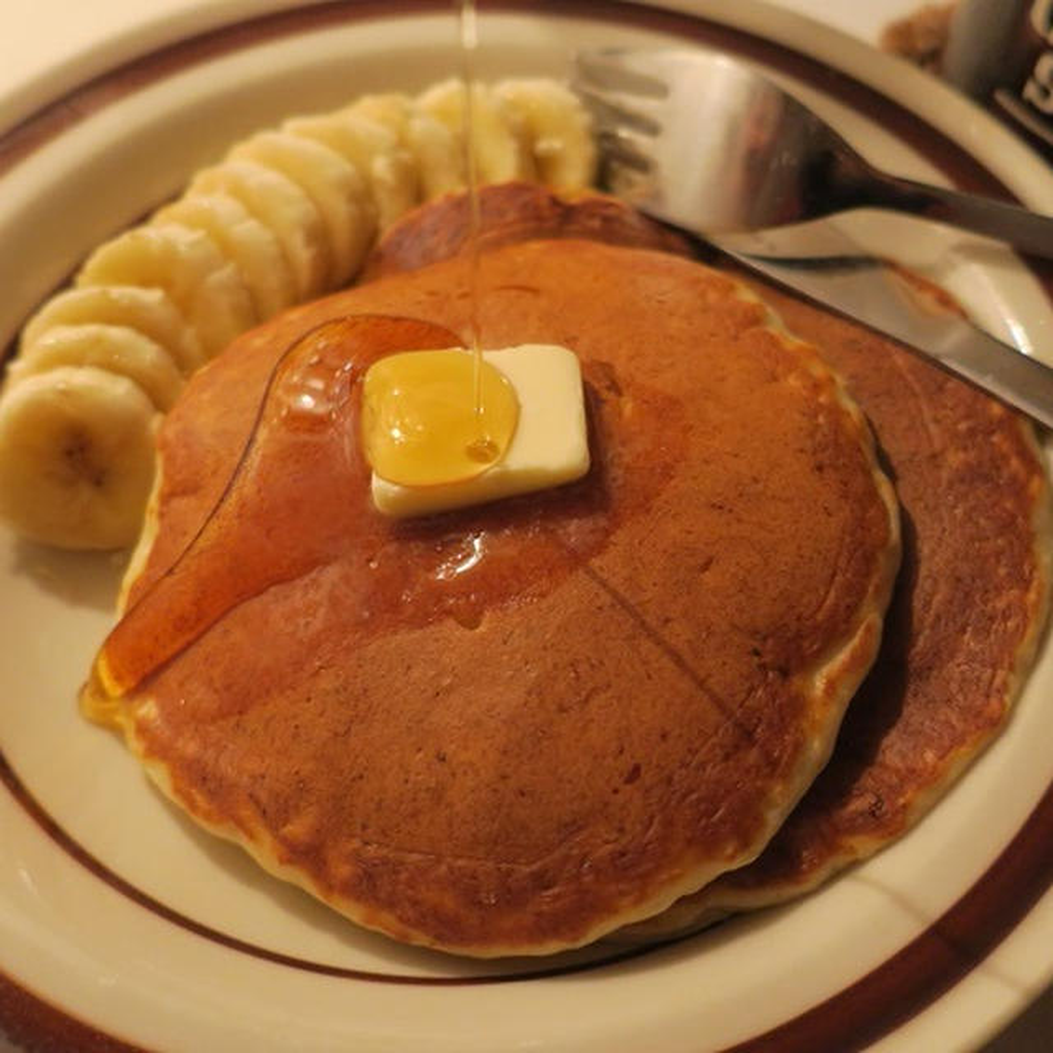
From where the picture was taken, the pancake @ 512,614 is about 11.6 inches away.
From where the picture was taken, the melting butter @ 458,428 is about 11.9 inches away.
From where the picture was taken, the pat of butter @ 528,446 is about 11.8 inches away.
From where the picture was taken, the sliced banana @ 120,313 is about 13.6 inches away.
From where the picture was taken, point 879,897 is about 11.2 inches away.
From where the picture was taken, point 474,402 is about 12.0 inches away.
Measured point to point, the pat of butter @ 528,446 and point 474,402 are 0.5 inches apart.
